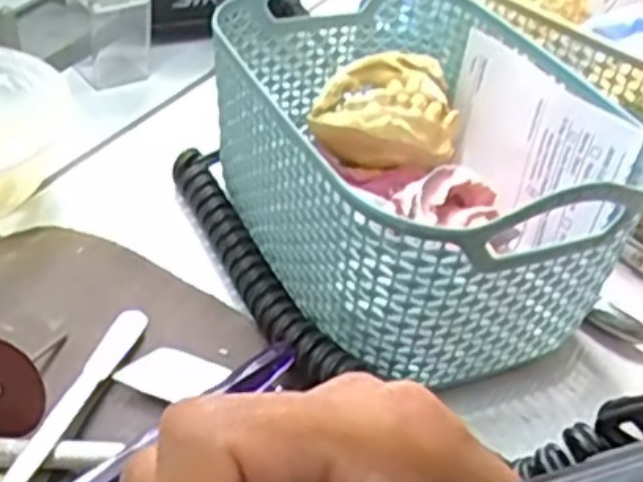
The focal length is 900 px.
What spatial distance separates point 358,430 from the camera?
17.0 centimetres

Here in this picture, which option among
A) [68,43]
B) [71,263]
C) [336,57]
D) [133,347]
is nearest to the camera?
[133,347]

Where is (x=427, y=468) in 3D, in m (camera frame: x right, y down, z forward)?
(0.020, 0.043, 0.173)

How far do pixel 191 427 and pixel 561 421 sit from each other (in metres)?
0.20

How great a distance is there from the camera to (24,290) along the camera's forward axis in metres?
0.33

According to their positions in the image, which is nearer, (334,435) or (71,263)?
(334,435)

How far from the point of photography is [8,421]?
10.74 inches

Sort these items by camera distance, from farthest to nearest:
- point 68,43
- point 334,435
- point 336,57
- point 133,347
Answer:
point 68,43 > point 336,57 > point 133,347 > point 334,435

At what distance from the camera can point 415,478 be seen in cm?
17.2

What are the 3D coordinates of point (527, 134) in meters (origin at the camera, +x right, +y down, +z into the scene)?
(0.081, -0.042, 0.359)

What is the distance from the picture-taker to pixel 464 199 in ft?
1.17

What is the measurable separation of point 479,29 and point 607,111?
0.263ft

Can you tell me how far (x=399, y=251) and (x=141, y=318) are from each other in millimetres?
104

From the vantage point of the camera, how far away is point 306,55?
0.40 m

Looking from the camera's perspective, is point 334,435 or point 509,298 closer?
point 334,435

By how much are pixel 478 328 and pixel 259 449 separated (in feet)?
0.48

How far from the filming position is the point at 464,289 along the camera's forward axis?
27.8 centimetres

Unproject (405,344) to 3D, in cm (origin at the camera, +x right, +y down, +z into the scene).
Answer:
(2.7, 3.3, 29.3)

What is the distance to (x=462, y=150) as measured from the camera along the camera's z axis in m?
0.40

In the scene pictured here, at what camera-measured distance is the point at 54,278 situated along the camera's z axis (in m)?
0.34

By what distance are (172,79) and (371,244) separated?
22.8 cm

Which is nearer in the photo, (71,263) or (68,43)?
(71,263)

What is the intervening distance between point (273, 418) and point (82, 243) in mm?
208
